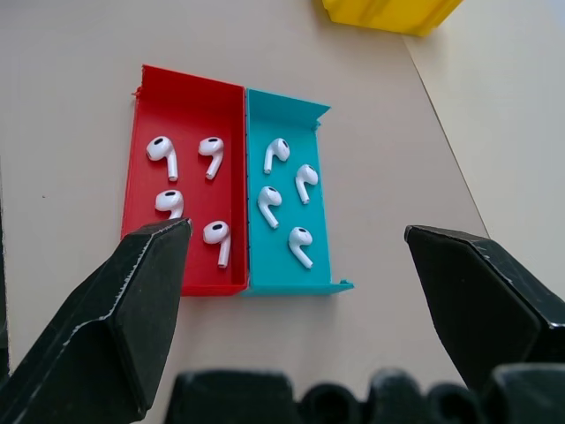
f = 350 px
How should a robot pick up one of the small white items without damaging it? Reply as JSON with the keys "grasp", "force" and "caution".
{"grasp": "pinch it by the stem or the rounded head", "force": "light", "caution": "avoid squeezing hard or knocking the neighbouring pieces"}
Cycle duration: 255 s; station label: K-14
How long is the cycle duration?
The cycle duration is 255 s.
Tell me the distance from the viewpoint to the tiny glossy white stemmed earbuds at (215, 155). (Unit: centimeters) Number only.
25.5
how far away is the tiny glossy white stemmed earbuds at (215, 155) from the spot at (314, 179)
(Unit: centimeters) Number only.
8.0
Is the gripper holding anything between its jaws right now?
No, nothing is held.
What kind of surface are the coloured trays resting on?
The trays are resting on a plain, smooth, light-coloured surface.
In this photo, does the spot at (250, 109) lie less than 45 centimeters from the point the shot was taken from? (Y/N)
Y
